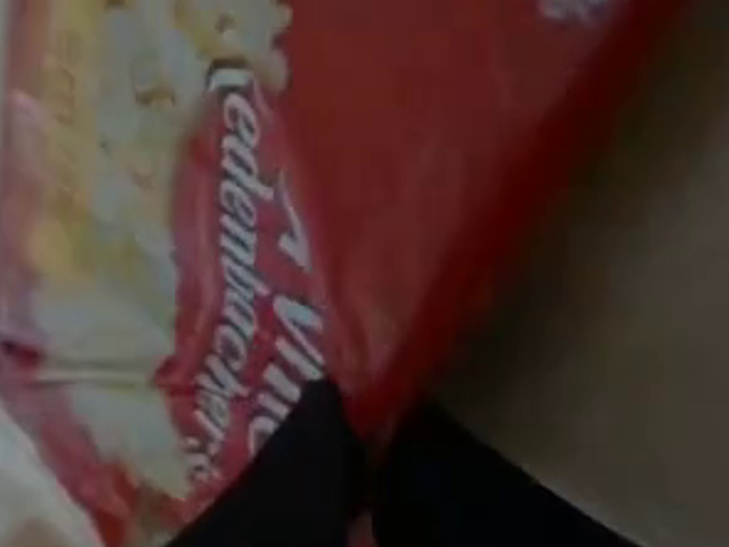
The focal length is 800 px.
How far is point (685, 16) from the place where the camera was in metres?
0.078

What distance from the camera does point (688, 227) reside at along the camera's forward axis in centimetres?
8.1

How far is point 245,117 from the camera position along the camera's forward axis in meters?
0.110

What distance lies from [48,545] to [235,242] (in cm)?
12.7

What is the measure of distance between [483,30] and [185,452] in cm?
8.7

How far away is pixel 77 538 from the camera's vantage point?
185mm

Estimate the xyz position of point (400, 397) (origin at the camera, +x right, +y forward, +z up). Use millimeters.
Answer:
(4, 98, -15)

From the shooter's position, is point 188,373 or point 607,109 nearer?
point 607,109

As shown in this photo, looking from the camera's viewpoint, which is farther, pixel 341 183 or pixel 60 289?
pixel 60 289

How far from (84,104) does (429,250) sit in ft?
0.260

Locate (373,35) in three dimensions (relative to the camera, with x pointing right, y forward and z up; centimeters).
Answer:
(0.1, 9.3, 2.7)

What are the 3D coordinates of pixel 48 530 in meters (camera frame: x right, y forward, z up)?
(-0.081, 0.196, -0.066)

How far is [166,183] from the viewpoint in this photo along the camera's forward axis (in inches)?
4.98

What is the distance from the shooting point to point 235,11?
109 millimetres

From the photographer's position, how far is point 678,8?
7.5 cm

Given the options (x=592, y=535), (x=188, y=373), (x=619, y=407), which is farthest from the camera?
(x=188, y=373)

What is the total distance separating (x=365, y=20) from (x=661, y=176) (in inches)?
1.46

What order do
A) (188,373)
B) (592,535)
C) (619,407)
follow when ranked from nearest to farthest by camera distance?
1. (592,535)
2. (619,407)
3. (188,373)

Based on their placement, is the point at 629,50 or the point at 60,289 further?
the point at 60,289

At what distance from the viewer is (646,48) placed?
77 mm

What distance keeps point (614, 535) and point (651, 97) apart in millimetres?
42

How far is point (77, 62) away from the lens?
0.453 ft

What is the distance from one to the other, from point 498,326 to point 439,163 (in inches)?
0.86
